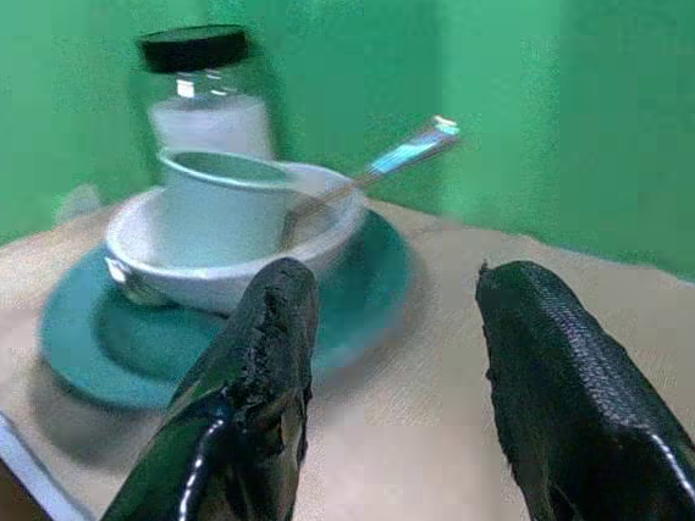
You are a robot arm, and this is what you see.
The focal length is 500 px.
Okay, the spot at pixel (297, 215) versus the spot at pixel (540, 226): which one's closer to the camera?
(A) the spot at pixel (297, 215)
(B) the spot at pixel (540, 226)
(A)
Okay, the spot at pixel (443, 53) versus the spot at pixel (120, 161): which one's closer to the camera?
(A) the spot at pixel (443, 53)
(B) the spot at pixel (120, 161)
(A)
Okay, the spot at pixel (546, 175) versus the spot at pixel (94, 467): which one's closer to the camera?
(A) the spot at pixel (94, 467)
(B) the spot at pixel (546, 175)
(A)
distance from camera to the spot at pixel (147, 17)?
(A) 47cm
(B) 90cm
(A)
